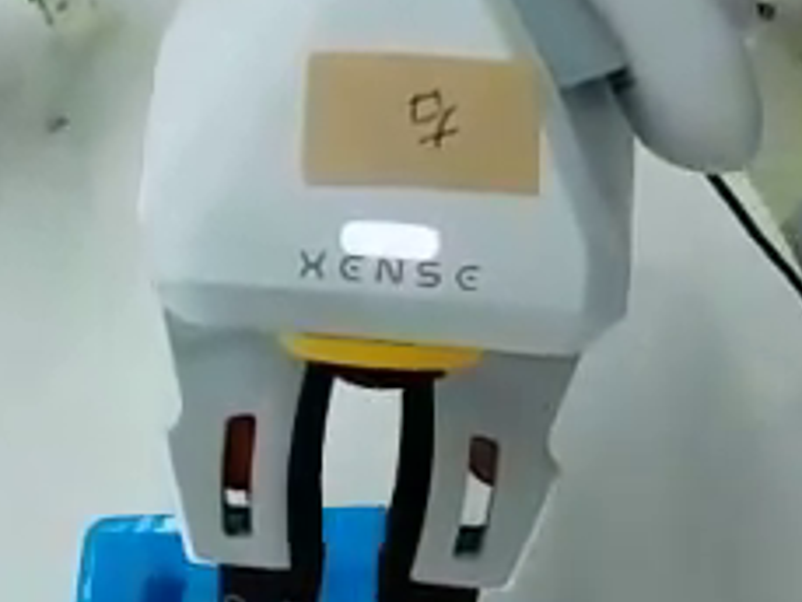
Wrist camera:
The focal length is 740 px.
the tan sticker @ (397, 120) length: 0.027 m
